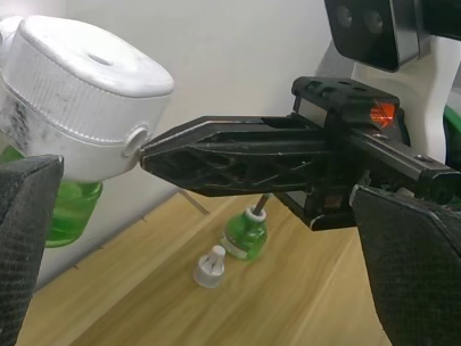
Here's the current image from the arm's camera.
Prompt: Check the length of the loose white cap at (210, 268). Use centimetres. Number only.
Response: 4.1

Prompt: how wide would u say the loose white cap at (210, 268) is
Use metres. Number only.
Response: 0.025

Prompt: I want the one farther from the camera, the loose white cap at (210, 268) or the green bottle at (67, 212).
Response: loose white cap

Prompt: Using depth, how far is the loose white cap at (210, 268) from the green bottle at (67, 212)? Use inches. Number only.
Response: 10.3

